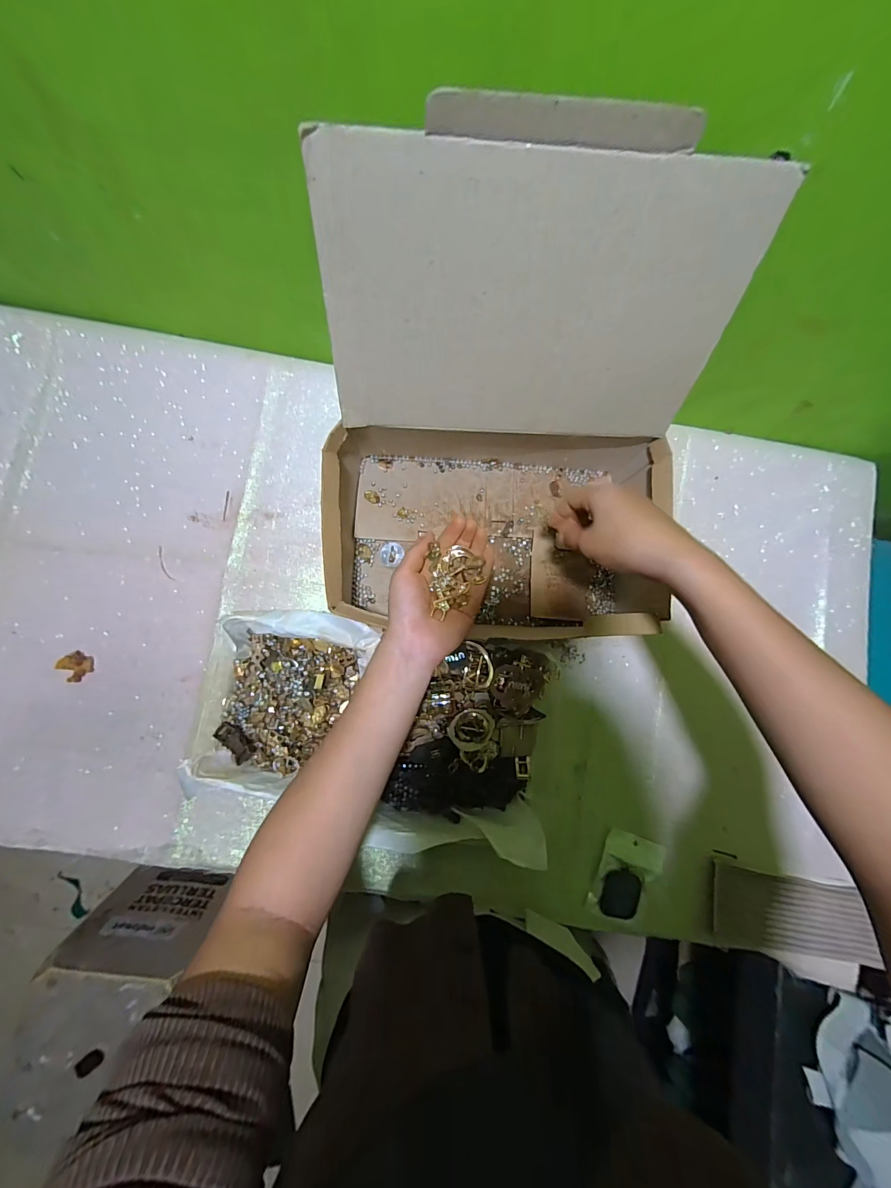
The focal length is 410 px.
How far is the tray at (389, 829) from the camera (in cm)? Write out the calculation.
Opposite edges: (182, 764), (545, 866)
Real size ≈ 40.1 cm
Size in pixels = √((545 − 182)² + (866 − 764)²) = 377 px
Depth = focal length × real size / size in pixels = 410 × 40.1 / 377 = 43.6 cm
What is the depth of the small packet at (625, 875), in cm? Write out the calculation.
Opposite edges: (638, 836), (613, 919)
Real size ≈ 9.9 cm
Size in pixels = √((638 − 613)² + (919 − 836)²) = 87 px
Depth = focal length × real size / size in pixels = 410 × 9.9 / 87 = 46.7 cm
